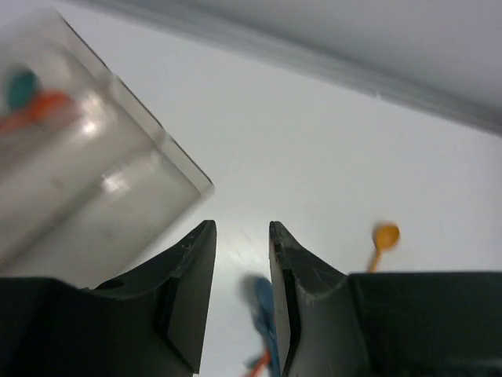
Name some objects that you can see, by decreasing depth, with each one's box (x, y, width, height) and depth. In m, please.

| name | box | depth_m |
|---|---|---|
| orange spoon | [368, 223, 32, 50] | 0.480 |
| orange spoon | [246, 350, 25, 27] | 0.378 |
| clear plastic bin | [0, 13, 212, 274] | 0.338 |
| orange spoon | [25, 90, 47, 33] | 0.335 |

